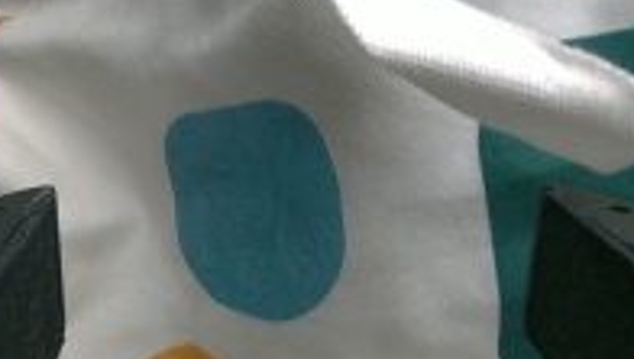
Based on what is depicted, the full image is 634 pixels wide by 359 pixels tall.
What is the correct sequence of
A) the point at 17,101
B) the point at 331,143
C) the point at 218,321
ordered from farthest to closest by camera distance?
the point at 17,101
the point at 218,321
the point at 331,143

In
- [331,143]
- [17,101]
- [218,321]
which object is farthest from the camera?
[17,101]

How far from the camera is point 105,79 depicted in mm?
199

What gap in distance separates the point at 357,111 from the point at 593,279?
0.075 meters

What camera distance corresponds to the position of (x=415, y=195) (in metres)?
0.159

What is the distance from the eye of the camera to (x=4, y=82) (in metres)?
0.223

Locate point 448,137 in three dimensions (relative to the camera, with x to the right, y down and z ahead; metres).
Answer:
(0.027, -0.009, 0.154)

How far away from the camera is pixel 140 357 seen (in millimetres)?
203

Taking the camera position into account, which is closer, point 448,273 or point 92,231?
point 448,273

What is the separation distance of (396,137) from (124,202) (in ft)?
0.304

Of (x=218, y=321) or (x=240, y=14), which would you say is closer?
(x=240, y=14)

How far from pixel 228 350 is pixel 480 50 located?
11.5 centimetres

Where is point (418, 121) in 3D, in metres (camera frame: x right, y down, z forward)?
(0.021, -0.012, 0.153)

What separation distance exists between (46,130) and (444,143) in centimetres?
12.8

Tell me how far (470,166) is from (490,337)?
42 mm

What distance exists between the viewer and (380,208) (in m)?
0.161

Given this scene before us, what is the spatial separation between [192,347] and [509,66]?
0.425 feet

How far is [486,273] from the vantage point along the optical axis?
163 millimetres

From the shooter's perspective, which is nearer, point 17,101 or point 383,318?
point 383,318

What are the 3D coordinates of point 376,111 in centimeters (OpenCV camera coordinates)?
(1.2, -1.4, 15.4)

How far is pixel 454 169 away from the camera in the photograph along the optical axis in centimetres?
15.7

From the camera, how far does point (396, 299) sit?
0.166m

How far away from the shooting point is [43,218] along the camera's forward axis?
0.295 feet
